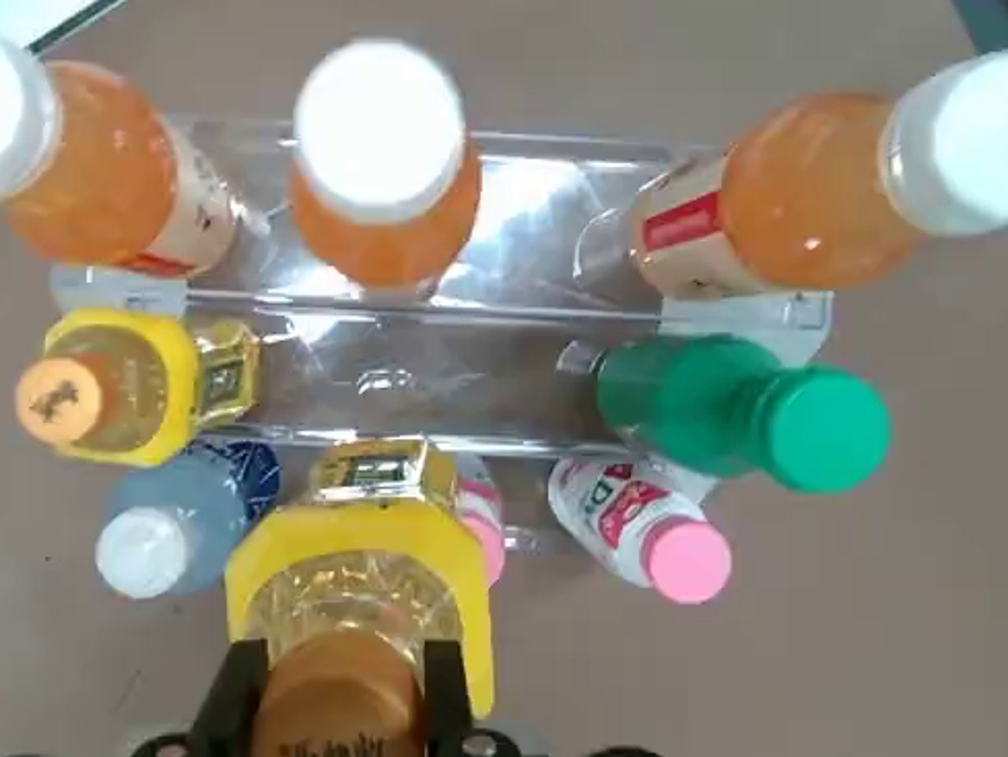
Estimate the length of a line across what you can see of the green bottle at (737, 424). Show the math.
True size ≈ 5.9 cm
Opposite edges: (721, 476), (763, 346)
Size in pixels = sqrt((763 - 721)^2 + (476 - 346)^2) = 137 px
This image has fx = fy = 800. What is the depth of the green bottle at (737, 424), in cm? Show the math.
Depth = focal length * true size / size in pixels = 800 * 5.9 / 137 = 34.5 cm
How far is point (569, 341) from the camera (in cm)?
53.6
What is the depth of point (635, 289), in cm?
37.6
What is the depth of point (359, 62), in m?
0.181
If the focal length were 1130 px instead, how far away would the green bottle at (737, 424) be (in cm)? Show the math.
Depth = focal length * true size / size in pixels = 1130 * 5.9 / 137 = 48.7 cm
